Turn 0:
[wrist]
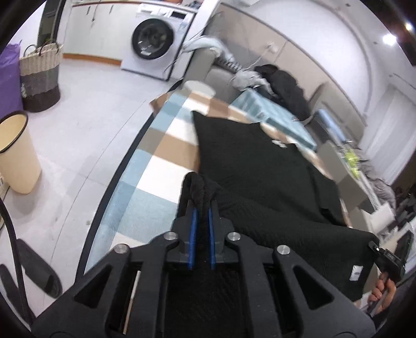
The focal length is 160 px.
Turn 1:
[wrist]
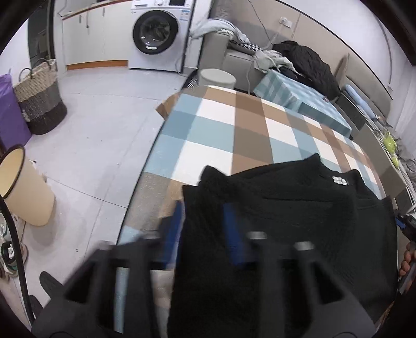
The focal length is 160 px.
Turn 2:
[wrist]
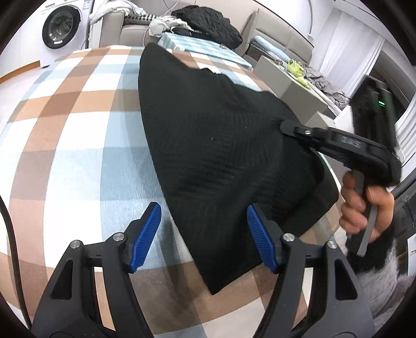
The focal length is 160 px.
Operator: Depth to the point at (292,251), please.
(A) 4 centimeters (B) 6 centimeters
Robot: (B)
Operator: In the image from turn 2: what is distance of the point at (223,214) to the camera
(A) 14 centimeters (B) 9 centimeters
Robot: (A)
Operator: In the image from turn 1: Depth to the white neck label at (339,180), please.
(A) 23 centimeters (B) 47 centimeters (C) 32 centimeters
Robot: (A)
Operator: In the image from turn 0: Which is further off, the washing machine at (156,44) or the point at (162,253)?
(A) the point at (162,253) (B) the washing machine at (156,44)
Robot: (B)
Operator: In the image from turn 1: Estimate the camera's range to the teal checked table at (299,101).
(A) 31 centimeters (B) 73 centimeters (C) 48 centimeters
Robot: (B)
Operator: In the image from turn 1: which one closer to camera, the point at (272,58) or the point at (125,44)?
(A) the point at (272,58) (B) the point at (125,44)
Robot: (A)
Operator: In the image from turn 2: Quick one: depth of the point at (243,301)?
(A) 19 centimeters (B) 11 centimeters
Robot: (B)
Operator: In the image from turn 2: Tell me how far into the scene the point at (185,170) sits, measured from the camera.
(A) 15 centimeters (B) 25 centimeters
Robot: (A)
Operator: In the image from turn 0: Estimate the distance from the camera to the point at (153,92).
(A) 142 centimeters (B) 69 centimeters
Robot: (A)
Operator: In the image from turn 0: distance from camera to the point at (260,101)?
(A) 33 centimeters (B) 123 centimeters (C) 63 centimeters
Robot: (B)
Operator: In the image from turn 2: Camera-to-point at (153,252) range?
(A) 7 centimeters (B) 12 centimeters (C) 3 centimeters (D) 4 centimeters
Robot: (B)
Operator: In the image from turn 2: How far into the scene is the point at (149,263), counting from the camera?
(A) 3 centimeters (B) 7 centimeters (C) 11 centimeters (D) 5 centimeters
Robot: (C)
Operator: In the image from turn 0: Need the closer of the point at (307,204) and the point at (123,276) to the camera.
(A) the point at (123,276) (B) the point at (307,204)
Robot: (A)
